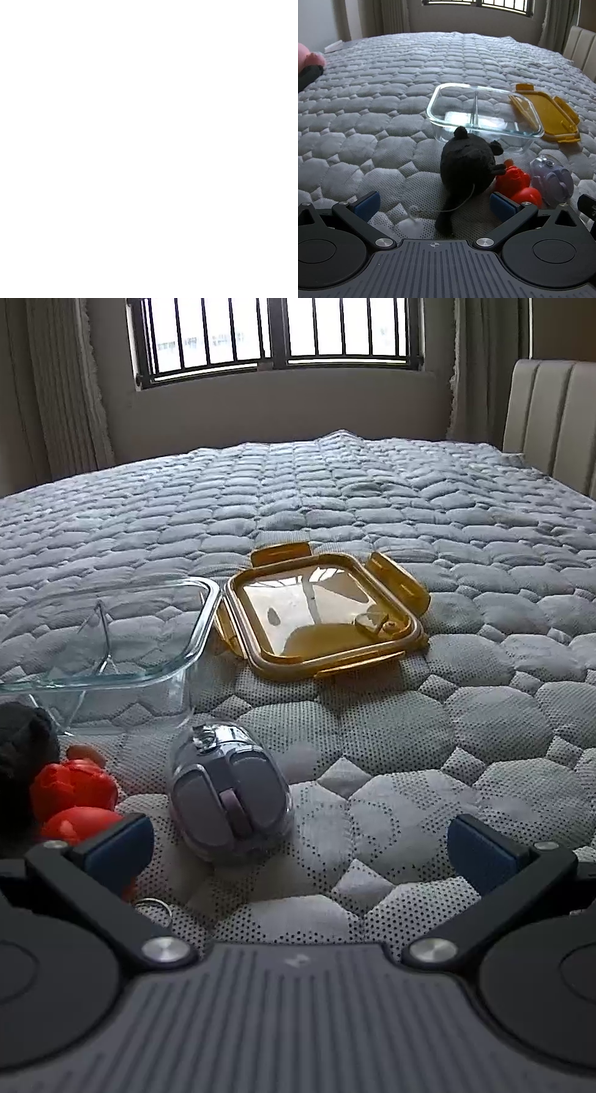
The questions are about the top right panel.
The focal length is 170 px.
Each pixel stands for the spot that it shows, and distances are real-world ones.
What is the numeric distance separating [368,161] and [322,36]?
4.738 feet

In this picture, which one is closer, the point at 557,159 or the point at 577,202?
the point at 577,202

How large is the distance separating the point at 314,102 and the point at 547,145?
24.21 inches

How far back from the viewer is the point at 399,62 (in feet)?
1.90

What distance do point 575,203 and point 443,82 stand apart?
42.3cm

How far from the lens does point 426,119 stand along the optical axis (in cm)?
33.4

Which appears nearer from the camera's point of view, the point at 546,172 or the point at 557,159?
the point at 546,172

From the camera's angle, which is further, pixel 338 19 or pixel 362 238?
pixel 338 19

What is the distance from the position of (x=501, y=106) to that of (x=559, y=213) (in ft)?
1.09

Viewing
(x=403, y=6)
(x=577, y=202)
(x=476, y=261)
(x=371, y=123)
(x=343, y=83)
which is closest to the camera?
(x=476, y=261)

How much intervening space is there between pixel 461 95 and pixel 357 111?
251 millimetres

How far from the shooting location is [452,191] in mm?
199

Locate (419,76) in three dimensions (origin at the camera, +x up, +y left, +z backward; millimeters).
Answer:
(218, 80, -479)

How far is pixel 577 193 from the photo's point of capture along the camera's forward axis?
8.73 inches

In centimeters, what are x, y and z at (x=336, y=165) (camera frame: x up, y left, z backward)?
(-2.8, 18.4, -24.4)

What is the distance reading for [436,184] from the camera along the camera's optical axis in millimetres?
234

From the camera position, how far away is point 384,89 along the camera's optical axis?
1.367 feet

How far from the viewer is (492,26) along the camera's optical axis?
161.6cm

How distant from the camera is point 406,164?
0.25 meters

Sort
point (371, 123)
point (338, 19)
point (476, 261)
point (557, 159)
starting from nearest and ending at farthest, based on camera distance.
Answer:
point (476, 261), point (557, 159), point (371, 123), point (338, 19)

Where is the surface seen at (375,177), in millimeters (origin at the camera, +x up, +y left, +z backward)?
(-41, 105, -236)

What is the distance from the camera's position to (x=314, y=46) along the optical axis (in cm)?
85.2

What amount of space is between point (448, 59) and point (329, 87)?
450 mm
